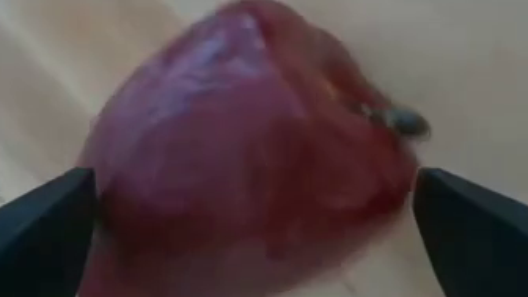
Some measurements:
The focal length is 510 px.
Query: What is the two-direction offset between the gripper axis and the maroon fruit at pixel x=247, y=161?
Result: 0.2 inches to the left, 0.4 inches up
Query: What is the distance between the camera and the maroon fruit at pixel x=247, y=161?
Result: 3.9 inches
